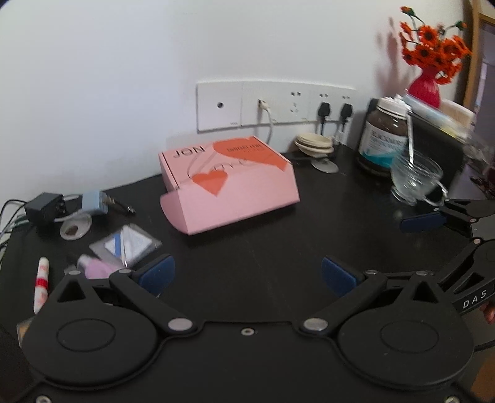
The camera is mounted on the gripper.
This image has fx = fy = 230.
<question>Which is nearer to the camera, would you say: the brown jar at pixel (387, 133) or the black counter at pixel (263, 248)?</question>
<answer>the black counter</answer>
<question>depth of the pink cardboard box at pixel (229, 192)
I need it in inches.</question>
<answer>approx. 11.5 inches</answer>
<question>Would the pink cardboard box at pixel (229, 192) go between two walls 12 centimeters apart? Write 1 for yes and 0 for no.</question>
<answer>0</answer>
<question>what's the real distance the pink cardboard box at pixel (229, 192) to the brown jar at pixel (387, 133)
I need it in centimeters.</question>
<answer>approx. 34.0 centimeters</answer>
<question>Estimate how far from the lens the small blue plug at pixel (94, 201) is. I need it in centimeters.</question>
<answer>approx. 27.6 centimeters</answer>
